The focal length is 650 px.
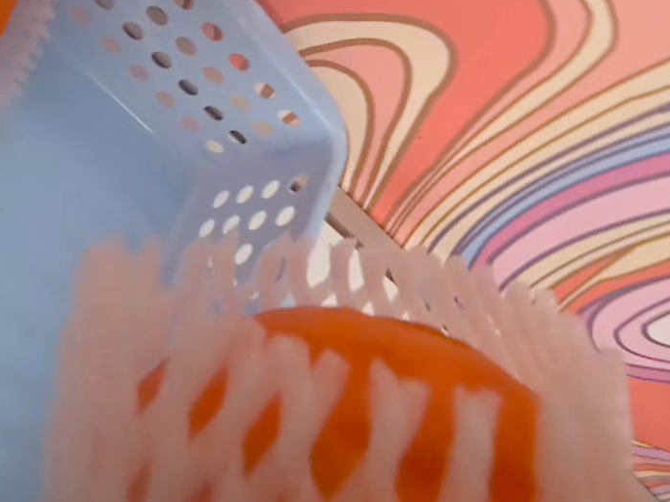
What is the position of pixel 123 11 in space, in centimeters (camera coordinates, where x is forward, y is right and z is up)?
(22.9, -7.8, 8.3)

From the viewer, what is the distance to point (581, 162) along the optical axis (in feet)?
1.127

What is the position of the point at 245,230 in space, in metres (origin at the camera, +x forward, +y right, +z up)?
(0.254, -0.035, 0.009)

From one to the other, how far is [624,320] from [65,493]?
0.463 meters

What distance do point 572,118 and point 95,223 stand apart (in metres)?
0.229

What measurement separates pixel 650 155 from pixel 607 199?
4.2 cm

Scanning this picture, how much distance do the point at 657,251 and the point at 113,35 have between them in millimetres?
331

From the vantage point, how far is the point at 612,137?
1.062ft

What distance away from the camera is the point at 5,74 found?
0.635 ft

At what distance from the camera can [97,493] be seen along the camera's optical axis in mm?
70

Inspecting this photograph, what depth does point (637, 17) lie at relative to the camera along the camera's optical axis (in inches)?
10.29

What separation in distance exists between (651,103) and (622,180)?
0.194ft

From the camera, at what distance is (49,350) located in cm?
23.8

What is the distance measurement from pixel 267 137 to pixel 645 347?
14.31 inches

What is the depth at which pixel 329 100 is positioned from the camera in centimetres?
25.1

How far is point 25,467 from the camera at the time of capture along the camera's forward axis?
23.3 cm

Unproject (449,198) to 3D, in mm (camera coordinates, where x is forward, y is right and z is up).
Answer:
(397, 71, 33)

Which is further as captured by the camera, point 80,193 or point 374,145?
point 374,145

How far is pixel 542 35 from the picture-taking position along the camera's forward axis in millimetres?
280
